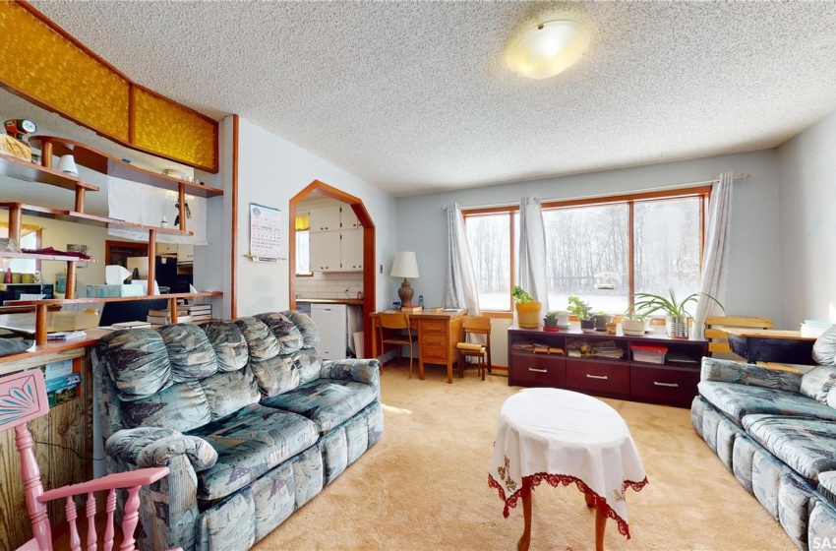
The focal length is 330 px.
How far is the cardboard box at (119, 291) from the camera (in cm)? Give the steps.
Edges: (85, 291), (145, 290)
Real size ≈ 35.5 cm
Size in the image = √((145 - 85)² + (291 - 290)²) = 60 px
Depth = focal length · real size / size in the image = 330 · 35.5 / 60 = 195.2 cm
